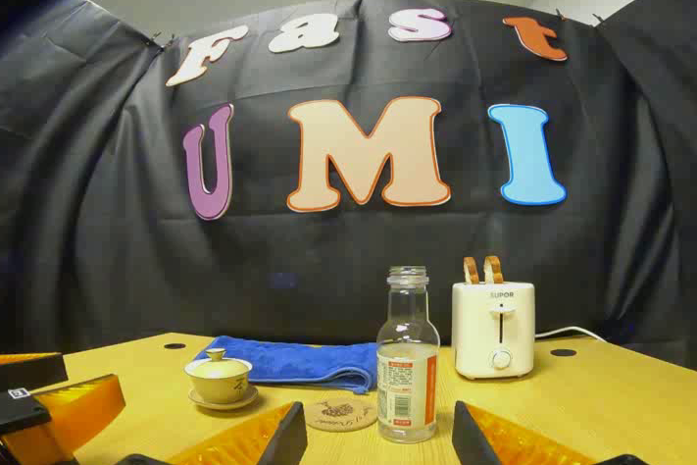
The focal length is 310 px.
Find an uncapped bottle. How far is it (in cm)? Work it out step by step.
Location: (407, 357)
Endpoints: (378, 353), (438, 356)
Size in the image = sqrt((438 - 378)^2 + (356 - 353)^2) = 60 px
Actual size: about 5.8 cm
Distance from the camera = focal length * actual size / size in the image = 310 * 5.8 / 60 = 30.0 cm
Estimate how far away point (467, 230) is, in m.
0.68
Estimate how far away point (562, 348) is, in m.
0.59
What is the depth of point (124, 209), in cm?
65.1
